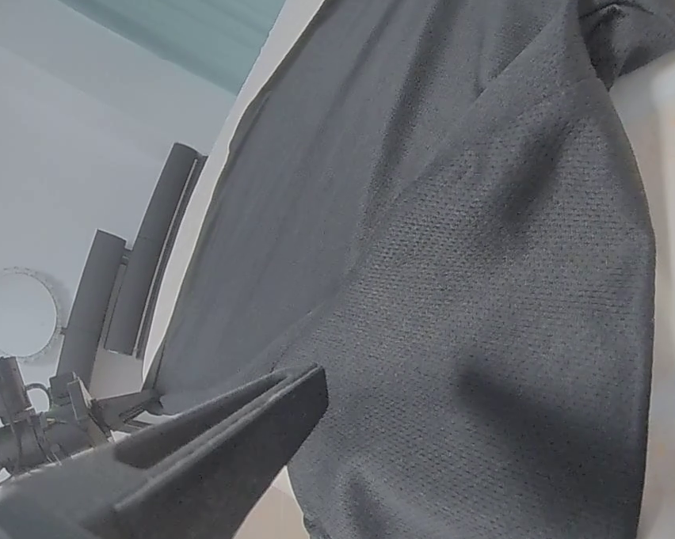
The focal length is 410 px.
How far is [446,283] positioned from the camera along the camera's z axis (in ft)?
0.38

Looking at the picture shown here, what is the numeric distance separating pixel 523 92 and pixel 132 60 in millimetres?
2994

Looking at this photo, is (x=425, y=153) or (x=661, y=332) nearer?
(x=661, y=332)

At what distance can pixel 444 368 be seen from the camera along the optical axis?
4.52 inches

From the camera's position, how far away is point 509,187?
3.90 inches

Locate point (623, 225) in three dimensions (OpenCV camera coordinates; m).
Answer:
(0.065, -0.008, 0.079)

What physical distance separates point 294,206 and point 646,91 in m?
0.25

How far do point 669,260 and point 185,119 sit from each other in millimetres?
2901

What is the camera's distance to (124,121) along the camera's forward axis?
8.069 ft

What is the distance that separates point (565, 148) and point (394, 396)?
9.0 centimetres

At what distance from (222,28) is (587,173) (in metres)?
2.61

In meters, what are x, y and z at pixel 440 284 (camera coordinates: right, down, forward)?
(0.029, 0.005, 0.119)

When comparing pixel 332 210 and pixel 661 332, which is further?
pixel 332 210

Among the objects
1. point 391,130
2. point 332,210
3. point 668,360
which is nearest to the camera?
point 668,360

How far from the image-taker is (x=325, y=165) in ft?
0.89

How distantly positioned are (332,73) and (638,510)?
1.123 ft

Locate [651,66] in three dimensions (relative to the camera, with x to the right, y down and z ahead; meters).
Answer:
(0.082, -0.053, 0.078)

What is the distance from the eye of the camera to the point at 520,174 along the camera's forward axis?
95 mm

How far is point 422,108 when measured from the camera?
7.04 inches

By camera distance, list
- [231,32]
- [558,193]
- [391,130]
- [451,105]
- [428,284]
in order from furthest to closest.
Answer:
[231,32]
[391,130]
[451,105]
[428,284]
[558,193]

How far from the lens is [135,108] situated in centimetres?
247.5

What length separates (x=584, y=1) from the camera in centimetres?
8.9

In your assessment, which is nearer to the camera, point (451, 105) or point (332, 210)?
point (451, 105)
